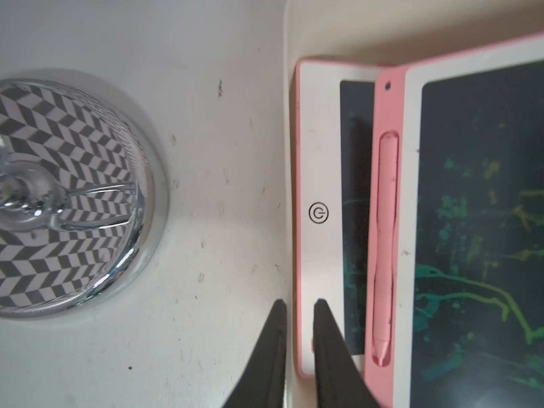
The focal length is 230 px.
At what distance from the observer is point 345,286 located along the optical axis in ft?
0.441

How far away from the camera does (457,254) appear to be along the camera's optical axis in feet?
0.334

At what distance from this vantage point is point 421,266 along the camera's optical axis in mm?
104

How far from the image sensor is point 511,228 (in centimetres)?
9.1

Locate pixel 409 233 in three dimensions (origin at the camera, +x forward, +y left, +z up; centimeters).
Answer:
(10.4, -6.4, -1.3)

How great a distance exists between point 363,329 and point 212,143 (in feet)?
0.538

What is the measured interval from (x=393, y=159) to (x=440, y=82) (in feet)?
0.117

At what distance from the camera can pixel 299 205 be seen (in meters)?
0.142

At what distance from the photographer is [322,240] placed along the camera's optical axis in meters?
0.138

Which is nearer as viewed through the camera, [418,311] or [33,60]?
[418,311]

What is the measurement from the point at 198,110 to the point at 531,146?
0.200m

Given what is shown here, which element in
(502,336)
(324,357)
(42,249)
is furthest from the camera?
(42,249)

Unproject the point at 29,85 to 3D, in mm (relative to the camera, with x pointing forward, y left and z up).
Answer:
(176, 179, 82)

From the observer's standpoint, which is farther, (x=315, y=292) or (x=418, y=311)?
(x=315, y=292)

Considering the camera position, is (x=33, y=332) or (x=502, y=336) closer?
(x=502, y=336)

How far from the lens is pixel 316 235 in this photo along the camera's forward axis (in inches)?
5.47

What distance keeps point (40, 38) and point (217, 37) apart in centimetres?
13.9

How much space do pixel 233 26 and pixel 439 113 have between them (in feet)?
0.591

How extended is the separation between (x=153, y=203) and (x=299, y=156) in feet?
0.378

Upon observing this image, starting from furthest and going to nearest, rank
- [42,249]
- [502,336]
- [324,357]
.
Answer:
[42,249]
[502,336]
[324,357]

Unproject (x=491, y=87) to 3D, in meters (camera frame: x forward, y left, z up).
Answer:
(0.092, -0.090, 0.045)

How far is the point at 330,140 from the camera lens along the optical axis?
139mm

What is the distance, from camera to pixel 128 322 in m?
0.175
